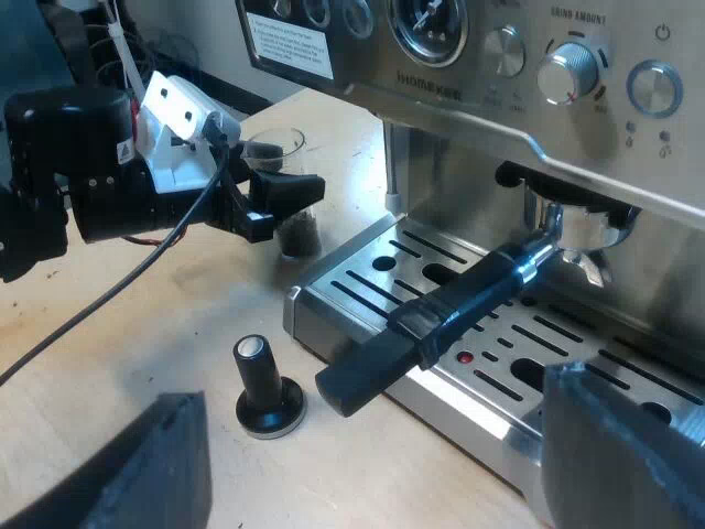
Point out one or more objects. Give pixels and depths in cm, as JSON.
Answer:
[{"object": "drip tray", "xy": [365, 277], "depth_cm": 51.2}, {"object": "espresso machine", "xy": [463, 67], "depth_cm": 28.6}]

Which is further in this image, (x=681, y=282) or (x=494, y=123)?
(x=681, y=282)

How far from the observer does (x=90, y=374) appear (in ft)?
1.810

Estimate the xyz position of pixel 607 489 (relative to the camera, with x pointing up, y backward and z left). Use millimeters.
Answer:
(-29, -92, -33)

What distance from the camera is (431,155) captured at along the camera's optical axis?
1.636 ft

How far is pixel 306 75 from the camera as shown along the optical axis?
37.4cm

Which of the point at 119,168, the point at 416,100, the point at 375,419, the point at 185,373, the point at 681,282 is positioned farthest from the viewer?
the point at 185,373

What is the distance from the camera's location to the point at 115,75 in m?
2.402

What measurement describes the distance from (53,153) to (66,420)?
0.218m

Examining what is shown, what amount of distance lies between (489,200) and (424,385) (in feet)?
0.467

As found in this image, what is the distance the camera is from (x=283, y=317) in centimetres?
53.4

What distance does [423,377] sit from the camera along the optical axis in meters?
0.436

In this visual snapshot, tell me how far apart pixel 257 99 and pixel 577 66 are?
7.224 feet

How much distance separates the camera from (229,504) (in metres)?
0.444

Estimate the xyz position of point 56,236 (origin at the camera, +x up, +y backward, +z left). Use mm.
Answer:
(27, -444, 200)

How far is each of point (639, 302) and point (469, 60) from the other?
0.743 ft

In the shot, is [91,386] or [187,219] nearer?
[187,219]

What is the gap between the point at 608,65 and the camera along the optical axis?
0.235m
